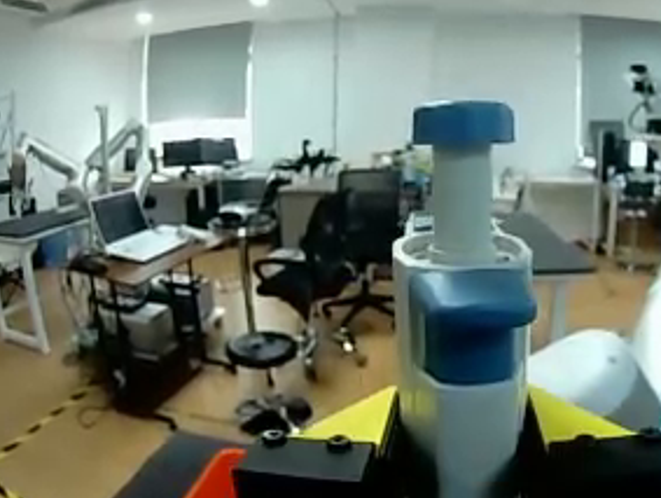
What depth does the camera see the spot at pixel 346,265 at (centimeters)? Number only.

269.9

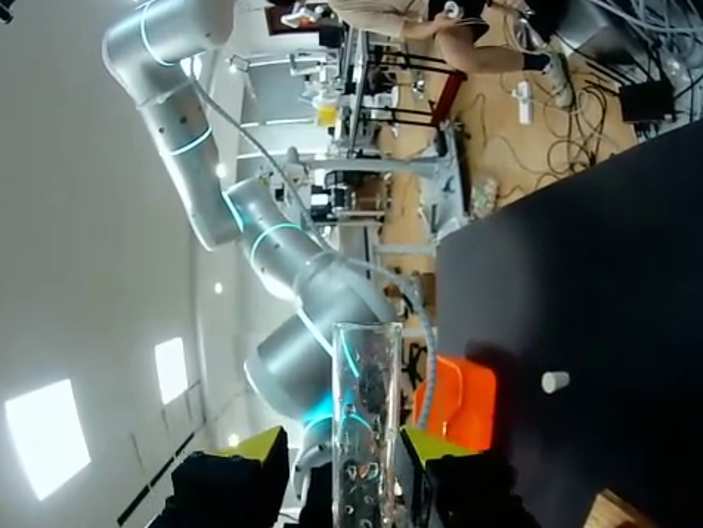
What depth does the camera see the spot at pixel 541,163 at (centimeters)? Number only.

124.7

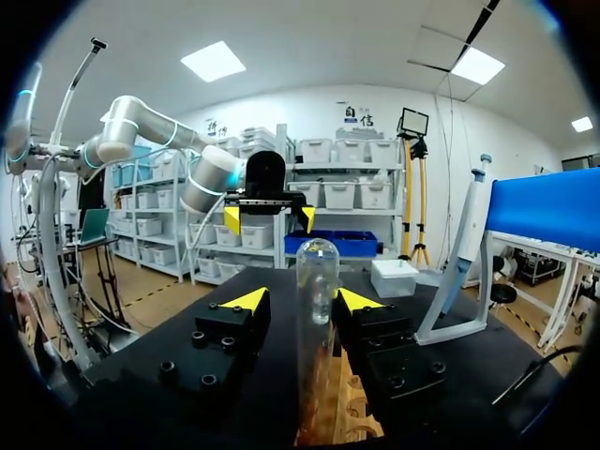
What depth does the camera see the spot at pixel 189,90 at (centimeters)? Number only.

204.3

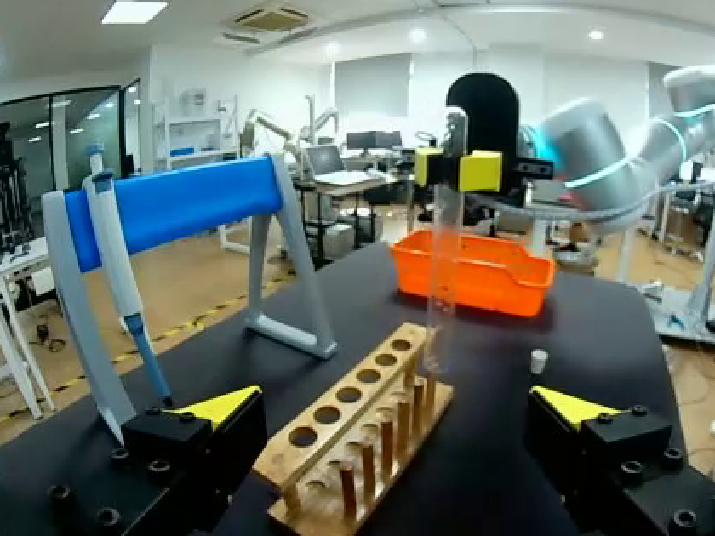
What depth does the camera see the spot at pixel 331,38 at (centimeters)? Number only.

420.1

